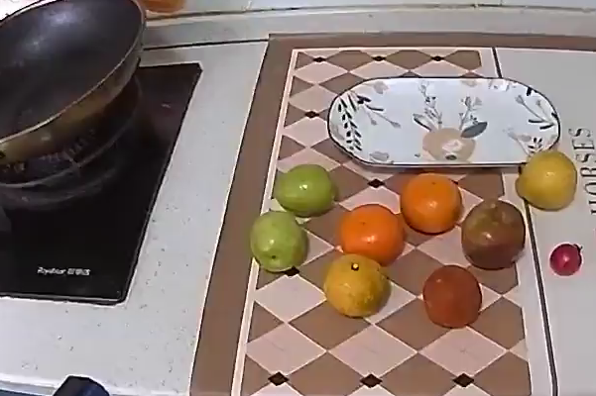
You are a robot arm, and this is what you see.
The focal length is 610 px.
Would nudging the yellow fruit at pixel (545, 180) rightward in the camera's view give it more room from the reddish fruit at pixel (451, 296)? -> yes
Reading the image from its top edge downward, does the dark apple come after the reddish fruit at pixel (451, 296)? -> no
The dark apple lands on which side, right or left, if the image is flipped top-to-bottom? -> right
